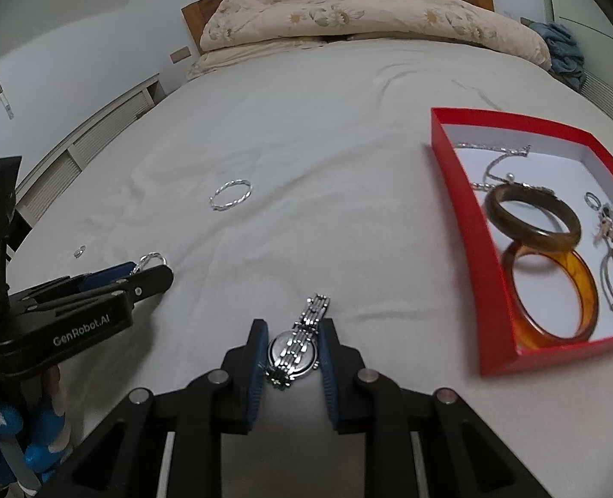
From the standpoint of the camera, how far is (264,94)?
1.421 ft

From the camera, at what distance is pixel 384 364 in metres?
0.108

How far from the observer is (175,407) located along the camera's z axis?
0.197 feet

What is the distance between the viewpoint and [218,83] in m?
0.693

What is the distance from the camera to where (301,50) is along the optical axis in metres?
0.845

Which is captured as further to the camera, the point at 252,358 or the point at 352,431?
the point at 252,358

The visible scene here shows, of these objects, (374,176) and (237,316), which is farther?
(374,176)

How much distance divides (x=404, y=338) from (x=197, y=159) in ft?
0.980

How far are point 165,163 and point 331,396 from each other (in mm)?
364

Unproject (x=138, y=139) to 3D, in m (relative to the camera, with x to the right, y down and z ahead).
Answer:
(-0.411, -0.277, 0.514)

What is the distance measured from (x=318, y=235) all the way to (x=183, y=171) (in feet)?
0.685

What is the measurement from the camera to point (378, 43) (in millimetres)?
707

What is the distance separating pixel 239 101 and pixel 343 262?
0.440 meters

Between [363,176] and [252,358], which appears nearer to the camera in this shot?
[252,358]

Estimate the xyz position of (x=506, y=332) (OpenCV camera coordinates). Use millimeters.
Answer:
(76, 30, 74)

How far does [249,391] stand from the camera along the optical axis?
0.234 ft

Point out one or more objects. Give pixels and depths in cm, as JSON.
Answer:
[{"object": "watch", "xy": [297, 346], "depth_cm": 11.6}]

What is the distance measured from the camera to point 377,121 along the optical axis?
25.9 centimetres
